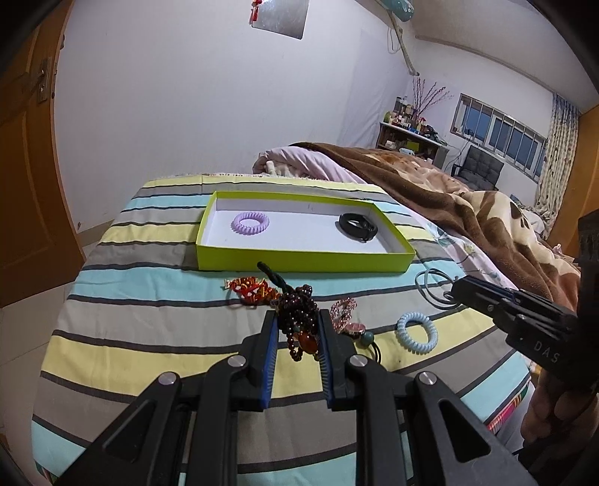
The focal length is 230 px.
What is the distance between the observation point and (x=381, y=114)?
200.8 cm

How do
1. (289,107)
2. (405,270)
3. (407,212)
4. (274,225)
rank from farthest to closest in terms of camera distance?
(289,107), (407,212), (274,225), (405,270)

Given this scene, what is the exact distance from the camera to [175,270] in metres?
0.236

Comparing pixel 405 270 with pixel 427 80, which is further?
pixel 427 80

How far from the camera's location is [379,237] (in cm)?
36.5

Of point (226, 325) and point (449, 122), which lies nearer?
point (226, 325)

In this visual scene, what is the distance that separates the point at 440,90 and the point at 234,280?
2948mm

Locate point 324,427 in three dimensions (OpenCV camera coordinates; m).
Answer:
(0.022, 0.128, 0.137)

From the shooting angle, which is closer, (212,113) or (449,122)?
(212,113)

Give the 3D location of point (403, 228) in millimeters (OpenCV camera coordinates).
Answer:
(206, -54, 402)

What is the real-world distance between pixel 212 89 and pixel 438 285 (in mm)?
1371

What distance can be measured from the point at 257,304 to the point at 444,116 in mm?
2852

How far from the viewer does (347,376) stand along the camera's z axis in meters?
0.072

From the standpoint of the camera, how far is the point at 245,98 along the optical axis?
113.7cm

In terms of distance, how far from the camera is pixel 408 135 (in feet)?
6.866

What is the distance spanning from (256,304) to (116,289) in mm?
161

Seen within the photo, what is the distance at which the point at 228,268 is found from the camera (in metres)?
0.250

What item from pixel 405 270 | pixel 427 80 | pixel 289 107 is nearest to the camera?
pixel 405 270

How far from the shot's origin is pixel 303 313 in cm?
11.9

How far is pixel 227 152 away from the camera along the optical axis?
129.9 cm

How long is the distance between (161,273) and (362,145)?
2.367 m

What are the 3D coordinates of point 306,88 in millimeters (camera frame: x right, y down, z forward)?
(81, -1212, 1337)

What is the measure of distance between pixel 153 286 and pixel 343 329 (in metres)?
0.203
